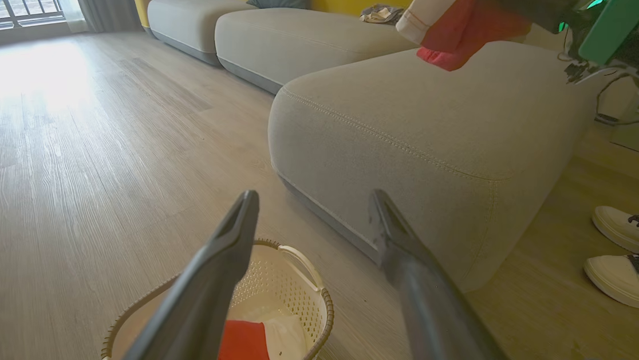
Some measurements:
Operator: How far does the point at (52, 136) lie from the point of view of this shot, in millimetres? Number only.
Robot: 1086
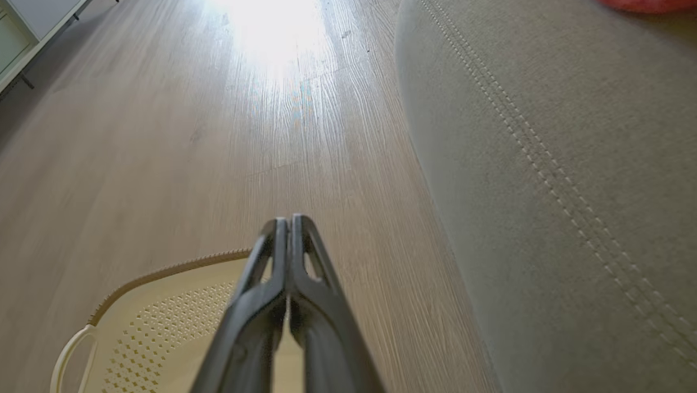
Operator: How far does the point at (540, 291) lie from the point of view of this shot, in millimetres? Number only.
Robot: 227
